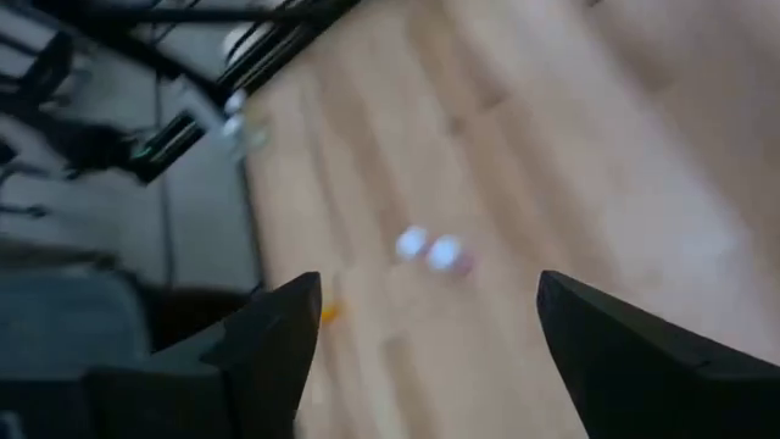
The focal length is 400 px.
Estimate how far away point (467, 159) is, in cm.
44.9
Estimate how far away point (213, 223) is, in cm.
204.0
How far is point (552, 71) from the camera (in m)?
0.419
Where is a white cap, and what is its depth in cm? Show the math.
Pixel: (445, 249)
Edge pixels: (438, 270), (451, 236)
Size in pixels = sqrt((451 - 438)^2 + (270 - 236)^2) = 36 px
Actual size ≈ 3.4 cm
Distance from the camera = focal length * actual size / size in pixels = 400 * 3.4 / 36 = 37.8 cm
